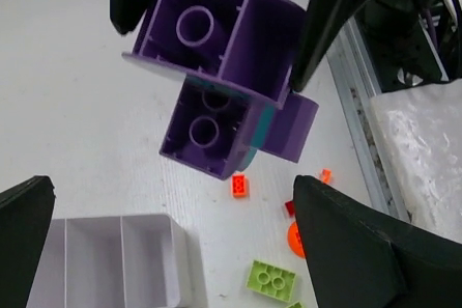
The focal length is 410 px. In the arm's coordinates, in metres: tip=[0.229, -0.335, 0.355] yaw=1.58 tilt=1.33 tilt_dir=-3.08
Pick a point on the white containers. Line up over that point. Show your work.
White containers: at (110, 301)
Going straight down, the gripper lands at: (253, 278)
Error right in the picture ~ -0.164 m
Error up in the picture ~ -0.019 m
Picture right, in the arm's axes = (cos(yaw), sin(yaw)) = (cos(1.58), sin(1.58)) = (-0.009, 1.000)
Picture up, in the arm's axes = (-sin(yaw), cos(yaw)) = (-1.000, -0.009)
Move = error right * picture right + error up * picture up = -0.164 * (-0.009, 1.000) + (-0.019) * (-1.000, -0.009) = (0.020, -0.164) m
Target = tip + move = (0.229, -0.335) + (0.020, -0.164) = (0.249, -0.499) m
Length of the move = sqrt(0.020**2 + (-0.164)**2) = 0.165 m
Lined up already (within 0.02 m)? 0.165 >= 0.02, so no
